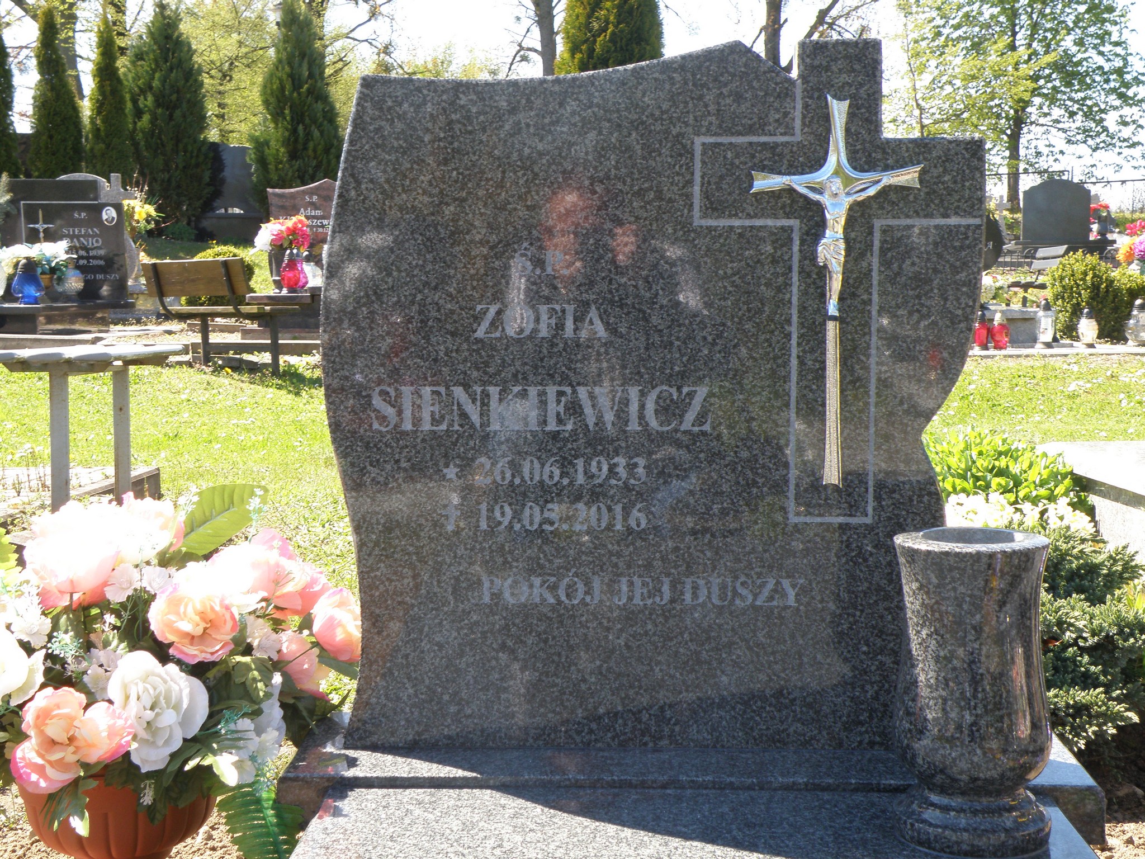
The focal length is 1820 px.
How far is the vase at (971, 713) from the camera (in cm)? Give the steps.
Edges: (971, 528), (974, 856)
Actual span ≈ 33.2 cm
Span in the image = √((974 - 971)² + (856 - 528)²) = 328 px
Distance from the camera = focal length × actual span / span in the image = 1820 × 33.2 / 328 = 184.2 cm
